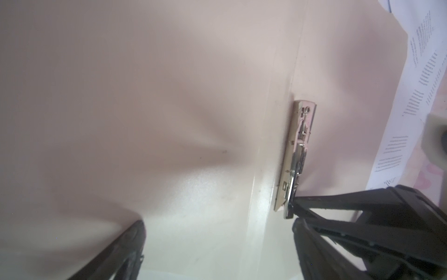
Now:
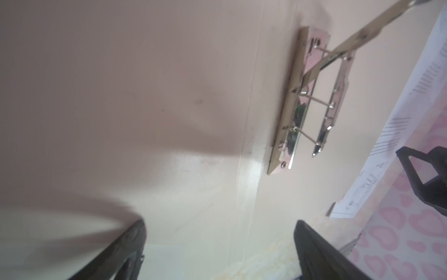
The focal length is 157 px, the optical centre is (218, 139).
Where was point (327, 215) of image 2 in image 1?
hidden
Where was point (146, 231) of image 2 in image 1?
moved
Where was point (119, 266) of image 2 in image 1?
on the gripper
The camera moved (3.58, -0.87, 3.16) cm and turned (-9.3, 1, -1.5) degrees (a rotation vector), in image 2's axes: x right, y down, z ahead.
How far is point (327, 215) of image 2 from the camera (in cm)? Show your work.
In image 1: hidden, so can't triangulate
Depth ≈ 24.8 cm
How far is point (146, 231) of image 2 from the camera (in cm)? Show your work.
In image 1: it moved, so can't triangulate
Depth ≈ 8.8 cm
